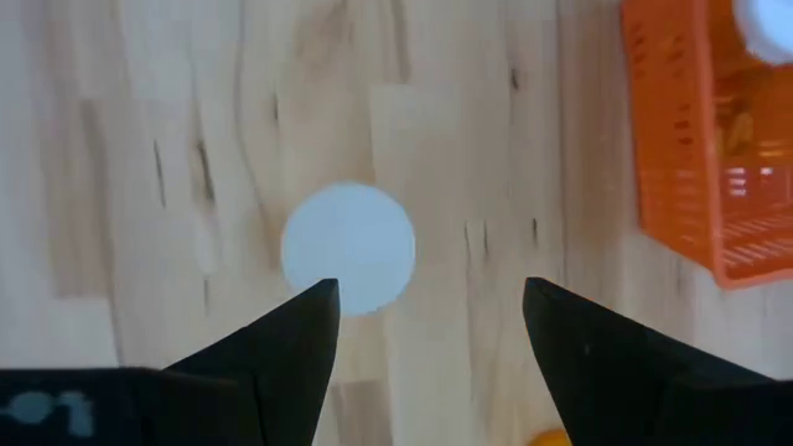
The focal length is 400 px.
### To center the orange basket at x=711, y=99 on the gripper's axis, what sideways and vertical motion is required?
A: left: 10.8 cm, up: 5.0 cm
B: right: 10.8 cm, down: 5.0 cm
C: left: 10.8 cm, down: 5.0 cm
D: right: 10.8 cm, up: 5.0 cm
D

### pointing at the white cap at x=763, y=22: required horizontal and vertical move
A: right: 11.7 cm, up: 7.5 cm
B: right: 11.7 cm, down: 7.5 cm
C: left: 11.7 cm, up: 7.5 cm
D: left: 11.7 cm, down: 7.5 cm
A

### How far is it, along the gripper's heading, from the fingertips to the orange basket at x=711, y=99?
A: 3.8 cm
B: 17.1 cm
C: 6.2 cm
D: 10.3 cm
C

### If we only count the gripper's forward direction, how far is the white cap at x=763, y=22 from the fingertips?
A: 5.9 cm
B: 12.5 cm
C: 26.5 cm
A

